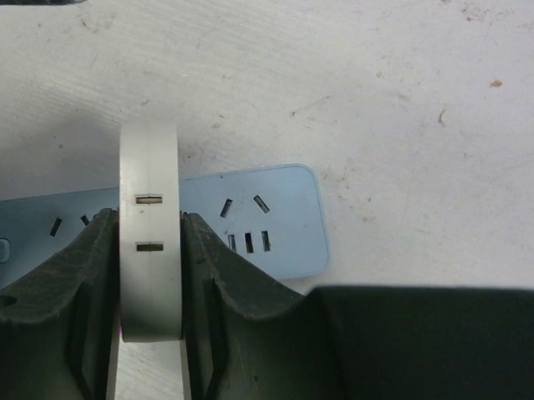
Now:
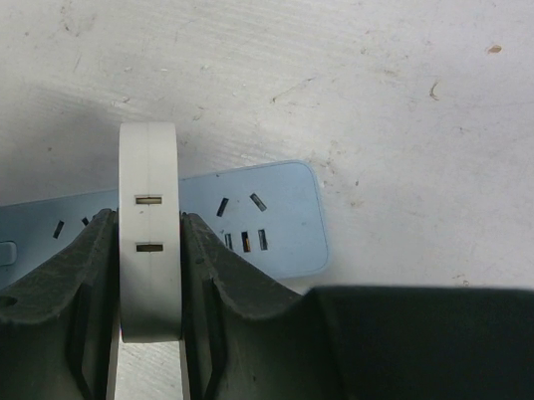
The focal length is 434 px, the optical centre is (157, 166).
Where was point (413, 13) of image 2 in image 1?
[426, 43]
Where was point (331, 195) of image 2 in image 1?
[345, 209]
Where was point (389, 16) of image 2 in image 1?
[403, 44]
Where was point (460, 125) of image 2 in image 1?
[464, 151]
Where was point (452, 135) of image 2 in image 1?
[457, 160]
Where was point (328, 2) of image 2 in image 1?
[347, 25]
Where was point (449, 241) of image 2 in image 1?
[452, 258]
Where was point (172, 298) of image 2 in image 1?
moved
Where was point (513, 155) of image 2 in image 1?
[509, 182]
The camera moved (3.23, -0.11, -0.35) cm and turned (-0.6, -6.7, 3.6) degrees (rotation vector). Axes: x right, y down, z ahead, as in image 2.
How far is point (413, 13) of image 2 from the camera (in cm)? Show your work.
Match in image 1: (426, 43)
Lens distortion: small
Without the rotation = (426, 43) rotated by (0.6, 6.7, -3.6) degrees = (494, 8)
Shift in x = 494 - 413 = 81 px
Pixels from centre = 494 - 157 = 337 px
Depth = (focal length * move right - pixels from centre * move ahead) / shift = (434 * 3.23 - 337 * (-0.35)) / 81 = (1401.82 - (-117.95)) / 81 = 1519.77 / 81 = 18.8 cm
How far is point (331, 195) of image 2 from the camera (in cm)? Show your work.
Match in image 1: (345, 209)
Lens distortion: small
Without the rotation = (345, 209) rotated by (0.6, 6.7, -3.6) degrees = (411, 193)
Shift in x = 411 - 331 = 80 px
Pixels from centre = 411 - 157 = 254 px
Depth = (focal length * move right - pixels from centre * move ahead) / shift = (434 * 3.23 - 254 * (-0.35)) / 80 = (1401.82 - (-88.9)) / 80 = 1490.72 / 80 = 18.6 cm
